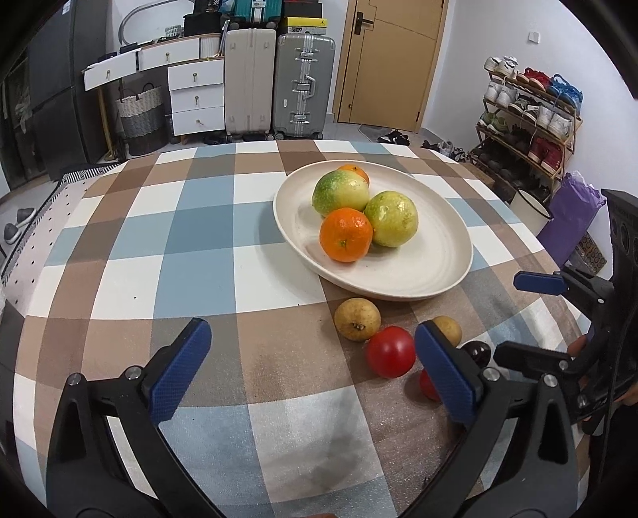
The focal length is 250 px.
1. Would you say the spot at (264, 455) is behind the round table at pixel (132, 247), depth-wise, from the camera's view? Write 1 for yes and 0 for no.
0
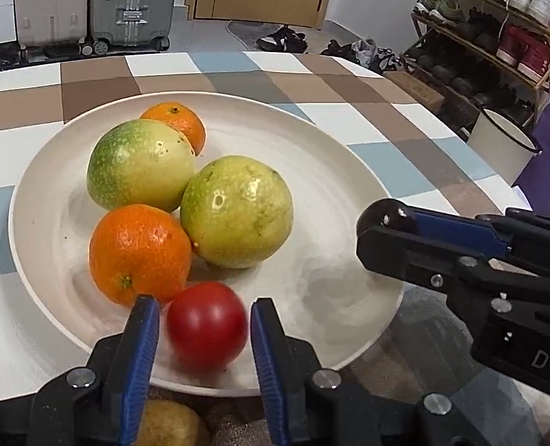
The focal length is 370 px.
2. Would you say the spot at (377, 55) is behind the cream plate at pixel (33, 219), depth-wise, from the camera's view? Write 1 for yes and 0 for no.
1
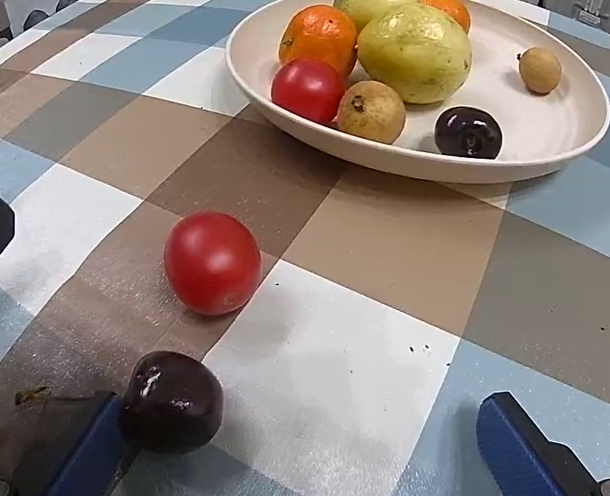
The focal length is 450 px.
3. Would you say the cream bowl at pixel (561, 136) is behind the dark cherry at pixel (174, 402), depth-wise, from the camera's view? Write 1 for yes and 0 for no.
1
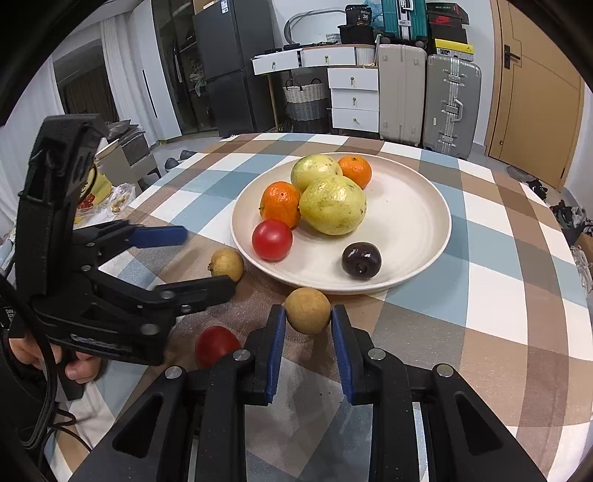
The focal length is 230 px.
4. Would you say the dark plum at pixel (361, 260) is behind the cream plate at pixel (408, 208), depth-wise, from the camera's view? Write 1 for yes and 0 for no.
0
